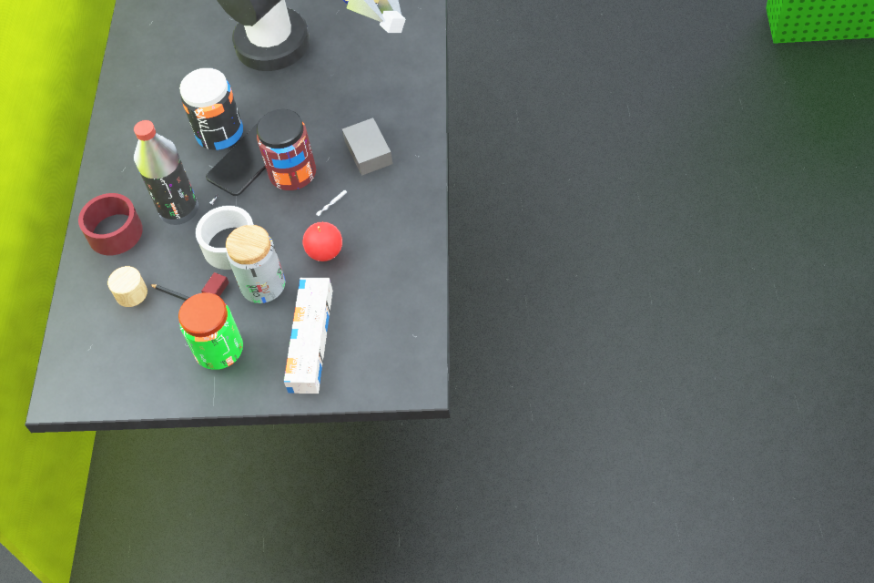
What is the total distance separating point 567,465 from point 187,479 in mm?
803

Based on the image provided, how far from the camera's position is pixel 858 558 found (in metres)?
2.29

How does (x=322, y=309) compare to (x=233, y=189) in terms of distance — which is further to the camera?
(x=233, y=189)

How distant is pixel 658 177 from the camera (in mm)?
2840

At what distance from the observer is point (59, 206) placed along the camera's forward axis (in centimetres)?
243.0

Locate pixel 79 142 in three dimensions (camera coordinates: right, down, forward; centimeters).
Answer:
(-77.5, -32.3, 255.8)

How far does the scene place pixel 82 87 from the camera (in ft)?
8.49

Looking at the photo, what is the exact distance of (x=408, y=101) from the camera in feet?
6.74

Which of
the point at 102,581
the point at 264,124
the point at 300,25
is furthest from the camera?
the point at 102,581

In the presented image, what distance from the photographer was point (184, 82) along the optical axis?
6.407ft

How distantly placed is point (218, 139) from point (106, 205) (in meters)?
0.21

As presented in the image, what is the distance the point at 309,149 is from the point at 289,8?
37.4 centimetres

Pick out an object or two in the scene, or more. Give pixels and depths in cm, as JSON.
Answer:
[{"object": "bottle", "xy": [164, 176], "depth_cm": 184.5}, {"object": "cube", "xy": [392, 22], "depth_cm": 182.9}]

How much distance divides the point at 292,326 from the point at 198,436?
87.2 cm

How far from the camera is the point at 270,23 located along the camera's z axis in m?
2.06

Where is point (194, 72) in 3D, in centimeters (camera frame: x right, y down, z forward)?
(-40.4, -36.4, 196.4)

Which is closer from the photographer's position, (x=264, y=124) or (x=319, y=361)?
(x=319, y=361)

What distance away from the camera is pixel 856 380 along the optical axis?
2503mm
